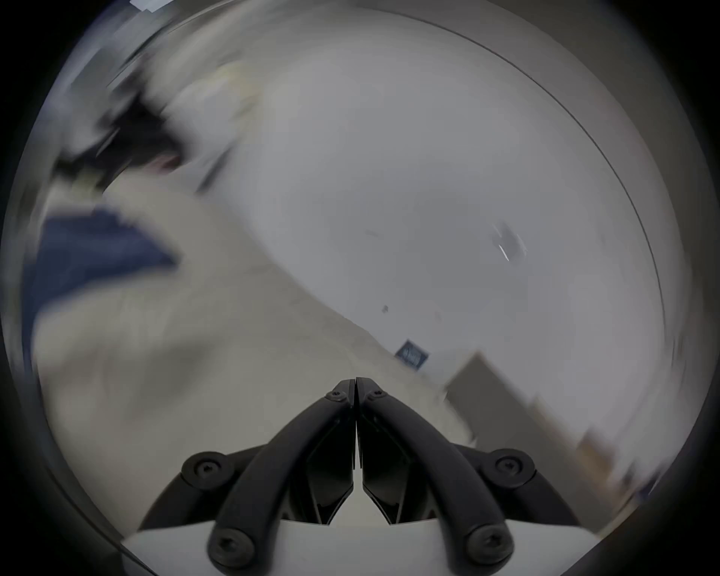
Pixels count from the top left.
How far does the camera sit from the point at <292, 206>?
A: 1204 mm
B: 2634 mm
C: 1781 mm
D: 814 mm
A
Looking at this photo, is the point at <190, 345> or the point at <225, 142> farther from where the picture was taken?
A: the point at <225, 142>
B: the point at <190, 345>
A
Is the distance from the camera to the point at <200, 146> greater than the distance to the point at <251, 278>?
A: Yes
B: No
A
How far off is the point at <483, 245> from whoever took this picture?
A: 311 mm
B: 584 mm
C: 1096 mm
C
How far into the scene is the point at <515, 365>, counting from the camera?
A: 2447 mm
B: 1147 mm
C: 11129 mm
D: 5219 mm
B
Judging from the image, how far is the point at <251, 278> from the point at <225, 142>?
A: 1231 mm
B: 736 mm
A
